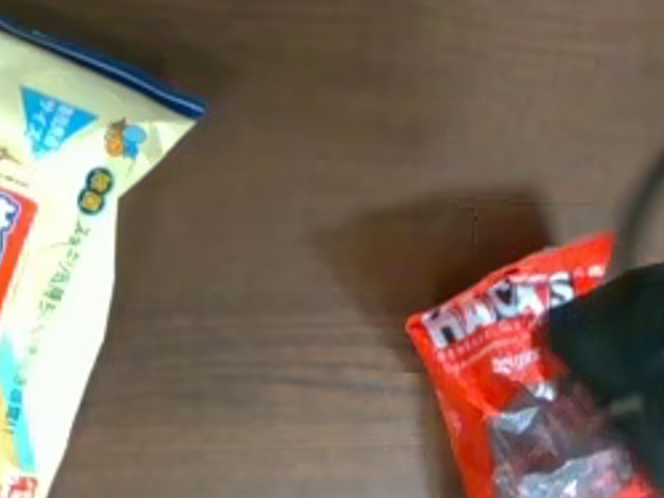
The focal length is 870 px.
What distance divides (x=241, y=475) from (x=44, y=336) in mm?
117

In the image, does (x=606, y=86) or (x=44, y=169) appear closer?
(x=44, y=169)

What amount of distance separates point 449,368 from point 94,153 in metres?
0.189

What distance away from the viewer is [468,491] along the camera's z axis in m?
0.429

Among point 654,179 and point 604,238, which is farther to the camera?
point 654,179

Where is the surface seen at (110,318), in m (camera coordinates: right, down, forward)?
(-0.101, 0.031, 0.388)

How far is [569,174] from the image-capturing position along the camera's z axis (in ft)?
1.528

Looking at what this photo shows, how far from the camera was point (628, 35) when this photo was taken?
1.564ft

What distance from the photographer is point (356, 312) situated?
427 millimetres

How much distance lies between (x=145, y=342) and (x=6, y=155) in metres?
0.107

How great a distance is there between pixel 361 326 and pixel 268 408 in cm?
6.0

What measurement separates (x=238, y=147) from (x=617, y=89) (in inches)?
8.32

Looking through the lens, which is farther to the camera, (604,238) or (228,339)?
(604,238)

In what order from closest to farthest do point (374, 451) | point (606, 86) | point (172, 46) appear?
point (172, 46) → point (374, 451) → point (606, 86)

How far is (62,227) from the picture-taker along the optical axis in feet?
1.163

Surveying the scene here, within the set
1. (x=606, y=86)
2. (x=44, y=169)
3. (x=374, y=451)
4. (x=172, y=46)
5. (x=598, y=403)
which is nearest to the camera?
(x=598, y=403)

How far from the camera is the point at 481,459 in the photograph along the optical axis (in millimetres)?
416

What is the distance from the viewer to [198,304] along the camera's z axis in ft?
1.318

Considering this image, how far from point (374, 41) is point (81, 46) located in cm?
14.3

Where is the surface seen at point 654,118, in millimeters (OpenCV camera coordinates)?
(173, -71, 483)

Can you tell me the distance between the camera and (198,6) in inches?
15.71

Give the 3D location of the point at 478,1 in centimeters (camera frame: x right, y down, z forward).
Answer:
(7.4, -12.7, 44.7)

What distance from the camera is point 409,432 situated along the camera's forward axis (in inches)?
17.23
